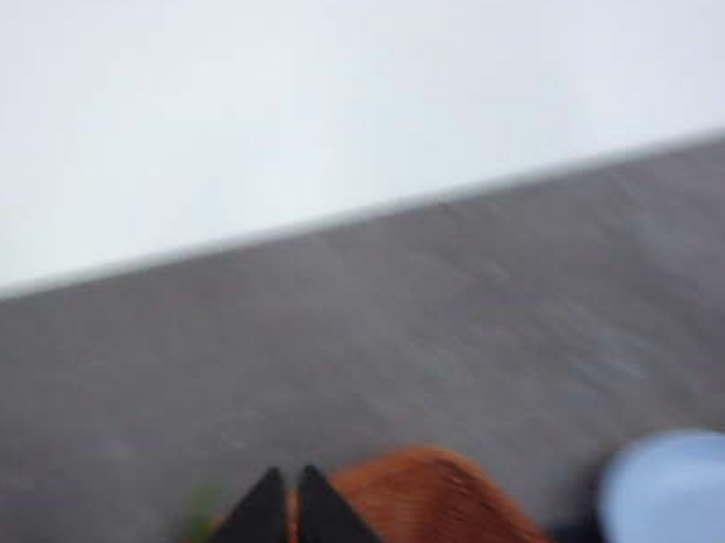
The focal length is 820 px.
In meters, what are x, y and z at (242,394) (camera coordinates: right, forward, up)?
(-0.092, 0.623, -0.095)

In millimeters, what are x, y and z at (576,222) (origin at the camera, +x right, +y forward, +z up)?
(226, 899, 52)

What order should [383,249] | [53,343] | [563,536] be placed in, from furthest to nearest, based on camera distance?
[383,249] > [53,343] > [563,536]

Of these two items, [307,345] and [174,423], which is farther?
[307,345]

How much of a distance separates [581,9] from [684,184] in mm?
259

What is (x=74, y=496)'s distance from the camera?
52.5cm

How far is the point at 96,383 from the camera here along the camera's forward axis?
61.5 centimetres

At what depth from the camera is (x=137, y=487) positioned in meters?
0.537

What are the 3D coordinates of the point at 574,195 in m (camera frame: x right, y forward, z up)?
(0.237, 0.950, 0.085)

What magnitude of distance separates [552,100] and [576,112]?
4.6 cm

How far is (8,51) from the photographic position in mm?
588

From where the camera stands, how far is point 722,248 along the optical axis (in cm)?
88.5

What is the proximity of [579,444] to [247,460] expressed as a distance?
0.809ft

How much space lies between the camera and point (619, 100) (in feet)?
3.213

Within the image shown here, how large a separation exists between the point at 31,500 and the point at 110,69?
0.332m

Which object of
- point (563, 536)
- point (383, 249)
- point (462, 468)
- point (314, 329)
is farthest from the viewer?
point (383, 249)

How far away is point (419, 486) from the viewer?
50.1cm

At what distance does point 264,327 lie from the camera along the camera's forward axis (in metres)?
0.694

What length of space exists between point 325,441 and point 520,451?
142 mm

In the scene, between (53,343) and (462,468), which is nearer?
(462,468)

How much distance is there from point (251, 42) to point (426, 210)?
0.286 metres

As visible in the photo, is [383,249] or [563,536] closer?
[563,536]

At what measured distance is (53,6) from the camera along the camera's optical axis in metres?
0.589
